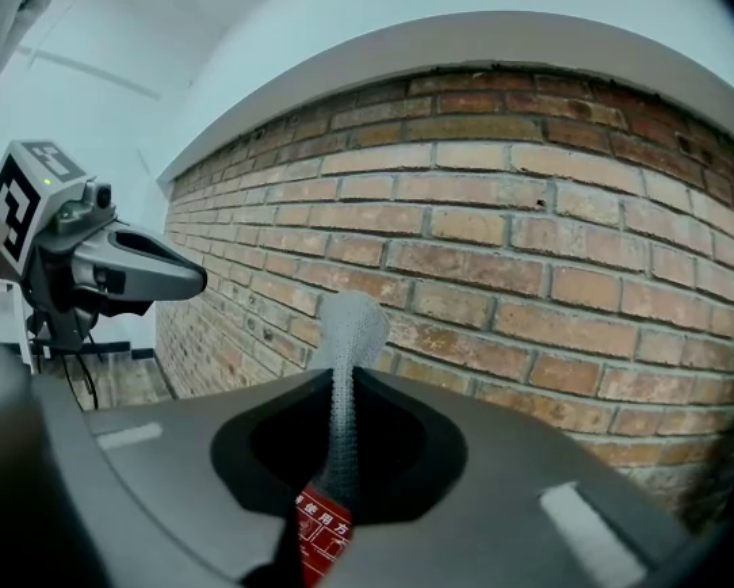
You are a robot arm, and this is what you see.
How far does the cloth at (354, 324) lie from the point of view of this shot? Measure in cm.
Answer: 11.1
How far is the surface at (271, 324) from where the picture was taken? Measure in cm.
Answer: 45.7
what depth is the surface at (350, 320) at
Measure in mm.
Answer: 113
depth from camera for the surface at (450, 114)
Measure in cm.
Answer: 26.7
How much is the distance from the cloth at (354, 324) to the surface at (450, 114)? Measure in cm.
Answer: 39.3
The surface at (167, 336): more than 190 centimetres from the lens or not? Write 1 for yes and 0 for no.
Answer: 0
